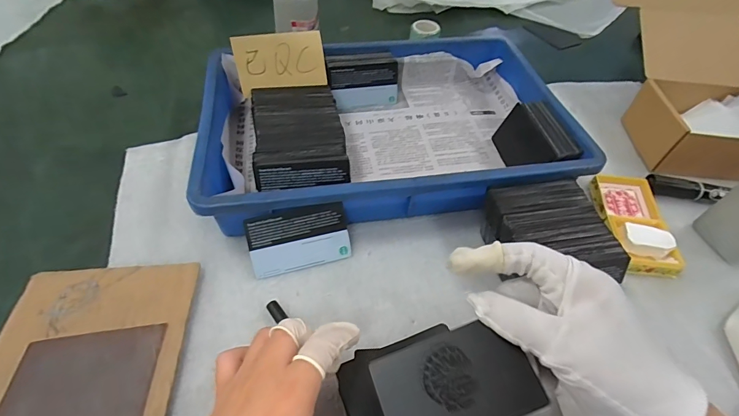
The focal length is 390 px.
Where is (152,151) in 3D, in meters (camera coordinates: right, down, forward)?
(-0.238, -0.062, 0.423)

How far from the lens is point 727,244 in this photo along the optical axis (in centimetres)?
36.3

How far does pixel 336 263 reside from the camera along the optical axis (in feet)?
1.142

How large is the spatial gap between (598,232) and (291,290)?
0.260 meters

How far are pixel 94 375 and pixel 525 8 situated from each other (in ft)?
2.525

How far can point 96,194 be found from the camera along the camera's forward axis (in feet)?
1.260

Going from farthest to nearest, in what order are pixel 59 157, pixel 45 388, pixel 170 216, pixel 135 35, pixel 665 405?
pixel 135 35
pixel 59 157
pixel 170 216
pixel 45 388
pixel 665 405

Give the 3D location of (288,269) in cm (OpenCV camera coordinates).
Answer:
(-7.1, 5.4, 34.0)

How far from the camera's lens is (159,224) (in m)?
0.363

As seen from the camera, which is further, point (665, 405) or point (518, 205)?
point (518, 205)

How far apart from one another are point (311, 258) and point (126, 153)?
0.251 meters

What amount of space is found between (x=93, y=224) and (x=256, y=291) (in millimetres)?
175

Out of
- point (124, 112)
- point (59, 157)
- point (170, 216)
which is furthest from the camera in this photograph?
point (124, 112)

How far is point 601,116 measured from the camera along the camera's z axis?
1.600 feet

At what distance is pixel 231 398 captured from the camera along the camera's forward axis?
0.708 ft

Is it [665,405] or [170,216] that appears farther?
[170,216]

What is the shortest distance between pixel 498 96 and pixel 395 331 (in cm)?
34.7

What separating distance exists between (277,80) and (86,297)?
26.9 cm

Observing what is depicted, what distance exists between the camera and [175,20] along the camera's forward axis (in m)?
0.622

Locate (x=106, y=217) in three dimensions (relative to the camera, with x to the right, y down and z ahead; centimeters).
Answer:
(-25.0, 0.9, 36.7)

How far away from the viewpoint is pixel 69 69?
509mm

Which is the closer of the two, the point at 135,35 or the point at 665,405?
the point at 665,405

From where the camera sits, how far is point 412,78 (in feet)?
1.683
